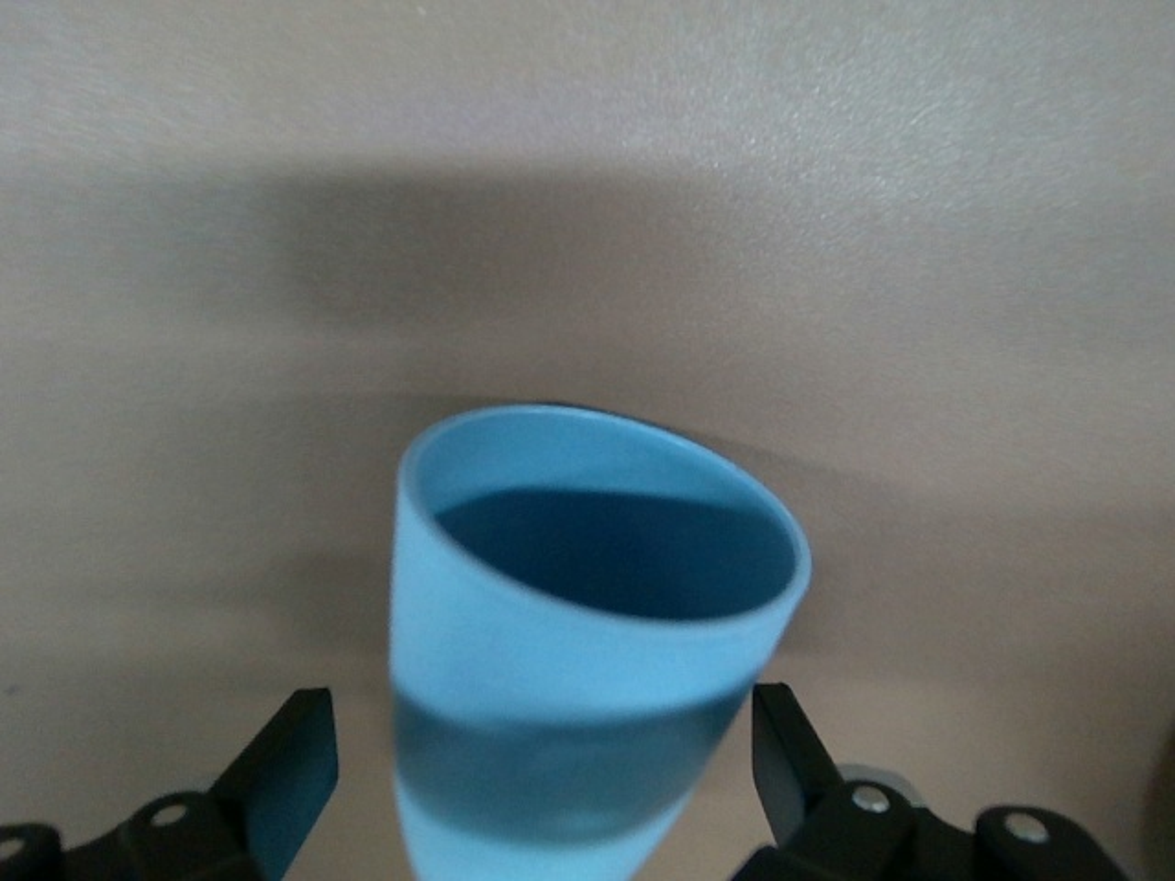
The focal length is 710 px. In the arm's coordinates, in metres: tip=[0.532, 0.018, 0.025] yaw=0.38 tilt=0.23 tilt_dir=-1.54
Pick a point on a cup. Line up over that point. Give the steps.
Cup: pixel (601, 579)
Spot straight below the gripper: (545, 701)
Gap right in the image ≈ 0.014 m
Gap up in the image ≈ 0.026 m
Image right, in the arm's axes = (cos(yaw), sin(yaw)) = (cos(0.38), sin(0.38)) = (0.929, 0.371)
Image up, in the arm's axes = (-sin(yaw), cos(yaw)) = (-0.371, 0.929)
Move = gap right * image right + gap up * image up = 0.014 * (0.929, 0.371) + 0.026 * (-0.371, 0.929) = (0.003, 0.029) m
Goal = tip + move = (0.532, 0.018) + (0.003, 0.029) = (0.535, 0.047) m
Length of the move = sqrt(0.003^2 + 0.029^2) = 0.029 m
Lined up before moving (within 0.02 m)? 0.029 >= 0.02, so no
